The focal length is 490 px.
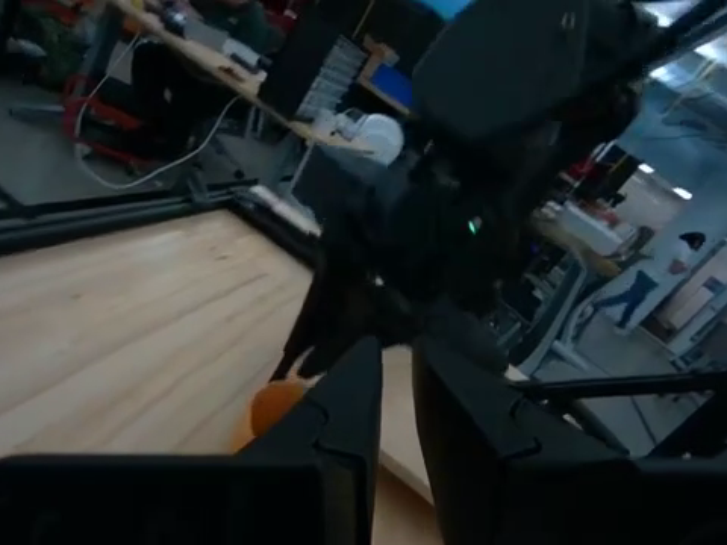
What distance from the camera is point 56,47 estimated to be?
2719 millimetres

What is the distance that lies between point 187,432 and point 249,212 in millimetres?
458

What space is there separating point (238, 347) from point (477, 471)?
454mm

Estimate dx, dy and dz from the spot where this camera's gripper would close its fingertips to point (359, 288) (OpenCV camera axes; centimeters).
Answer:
(-1.1, -1.1, 18.3)

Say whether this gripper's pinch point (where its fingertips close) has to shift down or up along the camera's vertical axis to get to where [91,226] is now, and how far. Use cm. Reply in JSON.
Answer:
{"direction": "up", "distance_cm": 6.8}

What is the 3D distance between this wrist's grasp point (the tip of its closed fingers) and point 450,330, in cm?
14.3

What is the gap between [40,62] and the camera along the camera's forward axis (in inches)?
106.40

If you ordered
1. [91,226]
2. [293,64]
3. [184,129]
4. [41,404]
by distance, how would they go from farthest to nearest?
1. [184,129]
2. [293,64]
3. [91,226]
4. [41,404]

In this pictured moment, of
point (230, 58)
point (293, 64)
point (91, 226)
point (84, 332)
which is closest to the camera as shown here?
point (84, 332)

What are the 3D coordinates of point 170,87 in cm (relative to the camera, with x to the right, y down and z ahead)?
(-99.1, -95.1, 249.1)

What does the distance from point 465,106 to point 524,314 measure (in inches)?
85.76

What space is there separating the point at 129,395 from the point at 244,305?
0.211m

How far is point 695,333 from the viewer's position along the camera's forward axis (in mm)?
4472

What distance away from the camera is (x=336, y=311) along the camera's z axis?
0.309 meters

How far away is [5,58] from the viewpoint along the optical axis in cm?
251.1

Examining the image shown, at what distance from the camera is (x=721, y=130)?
166.30 inches

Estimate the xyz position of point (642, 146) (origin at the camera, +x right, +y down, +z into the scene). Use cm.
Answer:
(247.8, -112.2, 437.5)

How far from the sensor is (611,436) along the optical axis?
0.747 m

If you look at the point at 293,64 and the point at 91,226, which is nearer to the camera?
the point at 91,226

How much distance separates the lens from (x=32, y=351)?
1.150ft

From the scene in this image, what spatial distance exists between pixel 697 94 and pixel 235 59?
3871mm

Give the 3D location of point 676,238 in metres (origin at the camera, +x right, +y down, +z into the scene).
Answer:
(2.800, -0.305, 4.412)

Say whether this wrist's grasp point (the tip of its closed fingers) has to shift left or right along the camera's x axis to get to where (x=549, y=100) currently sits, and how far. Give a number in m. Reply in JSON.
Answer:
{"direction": "right", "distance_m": 0.069}

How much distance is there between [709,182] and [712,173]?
8.0 centimetres

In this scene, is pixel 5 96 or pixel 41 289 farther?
pixel 5 96

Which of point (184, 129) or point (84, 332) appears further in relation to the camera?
point (184, 129)

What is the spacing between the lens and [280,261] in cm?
72.6
